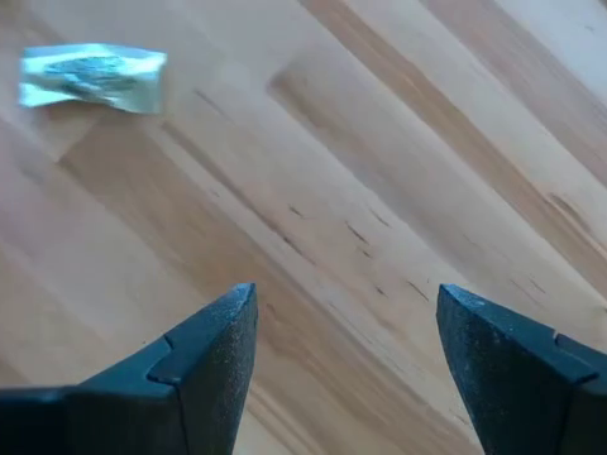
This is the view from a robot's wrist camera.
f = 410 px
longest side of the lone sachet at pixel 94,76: 2.4 inches
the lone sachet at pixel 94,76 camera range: 7.2 inches
